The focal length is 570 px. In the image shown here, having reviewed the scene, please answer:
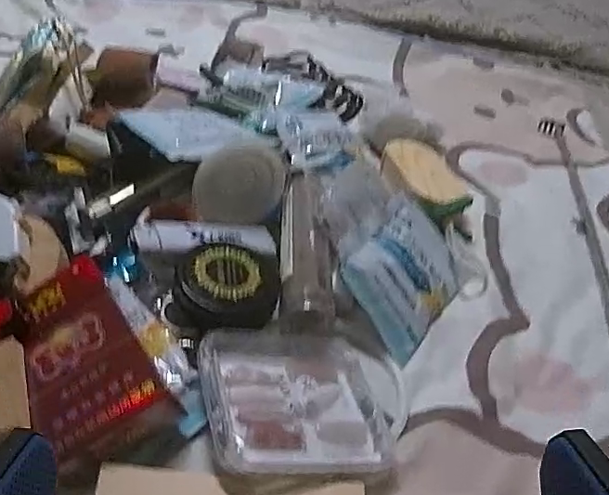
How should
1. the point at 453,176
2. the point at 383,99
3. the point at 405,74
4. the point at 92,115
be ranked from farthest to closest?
the point at 405,74 > the point at 383,99 > the point at 453,176 > the point at 92,115

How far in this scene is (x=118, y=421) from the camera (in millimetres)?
190

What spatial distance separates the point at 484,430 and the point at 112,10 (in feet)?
1.966

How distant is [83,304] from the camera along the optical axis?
227mm

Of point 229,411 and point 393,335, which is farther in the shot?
point 393,335

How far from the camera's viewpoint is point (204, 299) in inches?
9.42

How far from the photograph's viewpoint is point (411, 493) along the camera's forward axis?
0.685 feet

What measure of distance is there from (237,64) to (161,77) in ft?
0.196

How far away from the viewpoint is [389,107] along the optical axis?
441mm

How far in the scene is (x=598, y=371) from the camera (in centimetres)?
27.8

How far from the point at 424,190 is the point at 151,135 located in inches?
7.11

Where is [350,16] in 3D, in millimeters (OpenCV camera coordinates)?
(68, -345, 807)

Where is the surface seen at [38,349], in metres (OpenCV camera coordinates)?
(-0.109, 0.041, 0.215)

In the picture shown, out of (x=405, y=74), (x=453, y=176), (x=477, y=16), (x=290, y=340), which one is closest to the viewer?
(x=290, y=340)

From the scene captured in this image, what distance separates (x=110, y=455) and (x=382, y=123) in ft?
1.064

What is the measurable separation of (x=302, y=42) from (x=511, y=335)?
0.402 m

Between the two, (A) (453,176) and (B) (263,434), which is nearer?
(B) (263,434)

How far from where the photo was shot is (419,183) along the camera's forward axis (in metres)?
0.381

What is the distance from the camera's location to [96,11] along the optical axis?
60.6 cm

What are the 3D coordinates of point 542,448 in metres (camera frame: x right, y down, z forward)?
(0.109, 0.090, 0.234)

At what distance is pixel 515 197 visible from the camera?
0.427 meters

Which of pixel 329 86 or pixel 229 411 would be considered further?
pixel 329 86

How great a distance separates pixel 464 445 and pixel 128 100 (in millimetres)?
305
